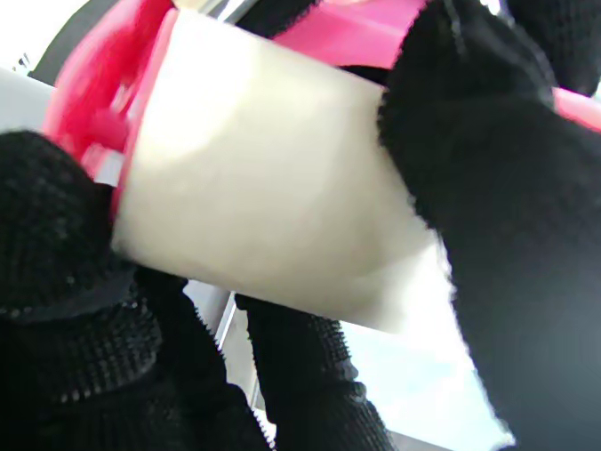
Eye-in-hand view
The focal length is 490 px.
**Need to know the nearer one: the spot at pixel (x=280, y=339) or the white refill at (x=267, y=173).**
the white refill at (x=267, y=173)

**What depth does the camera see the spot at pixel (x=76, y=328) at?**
approx. 7.6 cm

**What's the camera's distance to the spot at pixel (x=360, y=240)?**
approx. 8.9 cm

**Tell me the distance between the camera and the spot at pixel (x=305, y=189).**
approx. 8.4 cm

